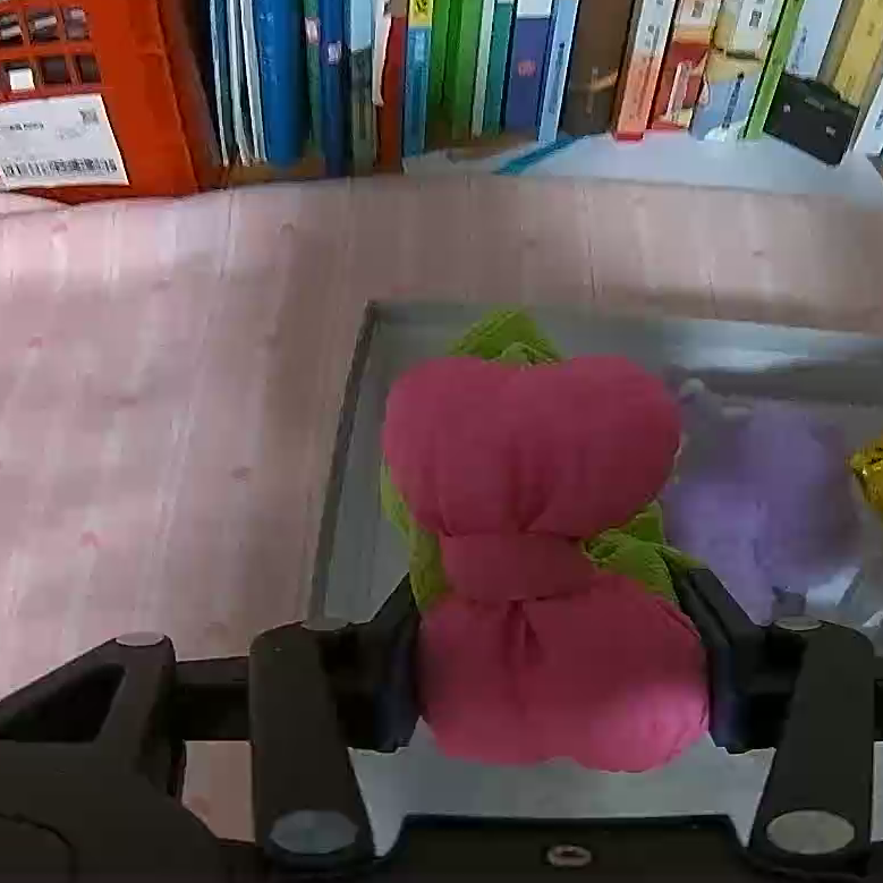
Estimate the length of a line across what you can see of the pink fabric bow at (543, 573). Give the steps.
Actual size ≈ 5.6 cm
Endpoints: (525, 365), (561, 761)
Size in pixels = √((561 - 525)² + (761 - 365)²) = 398 px
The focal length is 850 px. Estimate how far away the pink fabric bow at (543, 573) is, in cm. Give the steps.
Depth = focal length · actual size / size in pixels = 850 · 5.6 / 398 = 12.0 cm
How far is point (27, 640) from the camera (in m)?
0.194
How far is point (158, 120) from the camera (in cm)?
26.1
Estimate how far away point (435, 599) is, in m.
0.119
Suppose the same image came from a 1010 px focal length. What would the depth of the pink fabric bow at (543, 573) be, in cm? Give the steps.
Depth = focal length · actual size / size in pixels = 1010 · 5.6 / 398 = 14.2 cm
